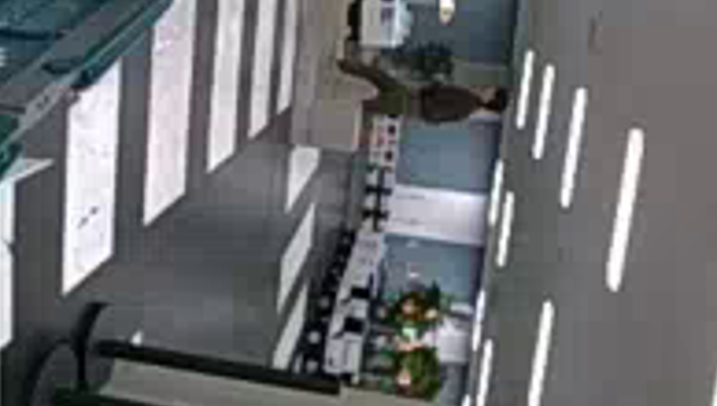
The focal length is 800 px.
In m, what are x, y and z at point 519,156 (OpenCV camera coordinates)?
(2.329, -0.717, 12.301)

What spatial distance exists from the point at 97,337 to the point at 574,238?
6143 mm

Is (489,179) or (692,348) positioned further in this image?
(489,179)

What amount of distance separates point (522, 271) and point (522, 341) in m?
0.964

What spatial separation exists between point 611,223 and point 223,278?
3.501 meters

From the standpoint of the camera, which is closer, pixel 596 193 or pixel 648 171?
pixel 648 171

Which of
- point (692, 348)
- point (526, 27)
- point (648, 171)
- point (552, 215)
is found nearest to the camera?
point (692, 348)

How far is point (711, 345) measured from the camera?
461.6 centimetres

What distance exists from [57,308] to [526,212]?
8986 mm

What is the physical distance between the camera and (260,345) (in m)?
6.629

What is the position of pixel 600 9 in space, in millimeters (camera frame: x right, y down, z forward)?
(2353, -1927, 8094)

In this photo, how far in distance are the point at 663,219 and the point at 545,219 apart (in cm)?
420.9

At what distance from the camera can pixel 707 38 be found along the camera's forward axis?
5042mm

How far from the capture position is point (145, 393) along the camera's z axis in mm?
3021

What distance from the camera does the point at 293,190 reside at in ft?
24.069

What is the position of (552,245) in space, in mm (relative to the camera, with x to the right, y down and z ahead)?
(2056, 431, 9152)

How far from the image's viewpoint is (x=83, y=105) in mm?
2450

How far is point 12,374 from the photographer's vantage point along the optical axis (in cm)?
226.9

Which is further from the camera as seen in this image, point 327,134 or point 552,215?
point 552,215

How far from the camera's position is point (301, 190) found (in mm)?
7706

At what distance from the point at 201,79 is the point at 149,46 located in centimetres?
77.9

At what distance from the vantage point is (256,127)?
17.336 feet

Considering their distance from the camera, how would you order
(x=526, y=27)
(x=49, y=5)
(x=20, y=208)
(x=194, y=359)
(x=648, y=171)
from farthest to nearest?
1. (x=526, y=27)
2. (x=648, y=171)
3. (x=194, y=359)
4. (x=20, y=208)
5. (x=49, y=5)
